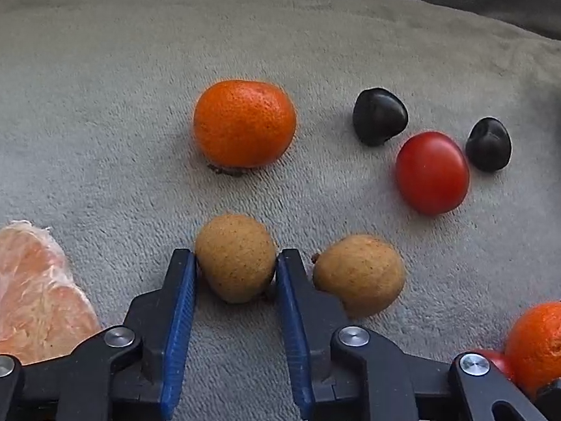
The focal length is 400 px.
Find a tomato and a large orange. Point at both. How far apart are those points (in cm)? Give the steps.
Tomato: pixel (430, 161), depth: about 13.6 cm
Large orange: pixel (245, 123), depth: about 13.2 cm
Gap in the image plane: about 7.0 cm
Depth gap = 13.6 - 13.2 = 0.4 cm
Total distance = sqrt(gap in the image plane^2 + depth gap^2) = sqrt(7.0^2 + 0.4^2) = 7.0 cm
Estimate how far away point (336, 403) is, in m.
0.07
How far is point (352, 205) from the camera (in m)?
0.14
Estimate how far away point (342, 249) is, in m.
0.11
